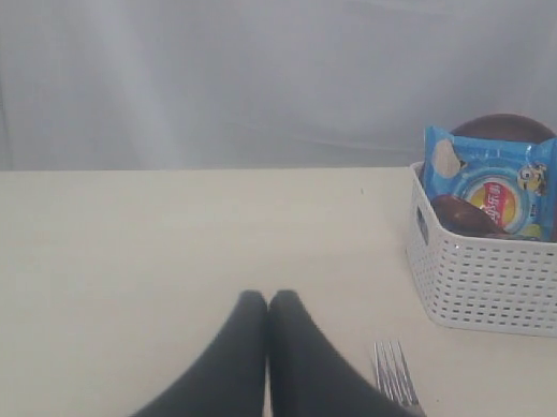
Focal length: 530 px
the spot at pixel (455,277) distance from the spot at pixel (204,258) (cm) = 23
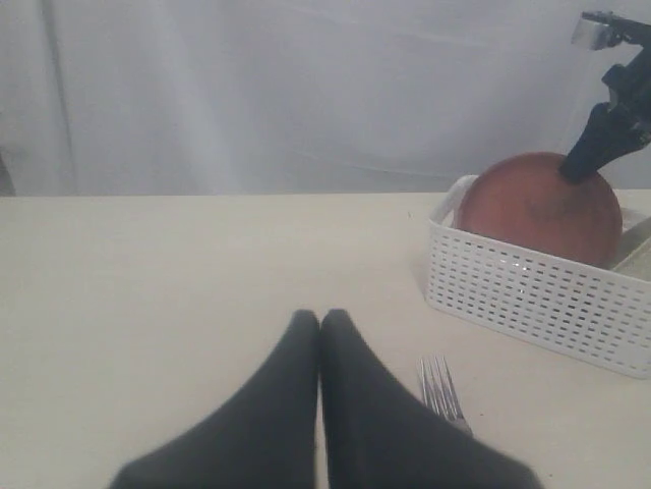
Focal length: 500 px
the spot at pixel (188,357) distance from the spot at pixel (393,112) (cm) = 61
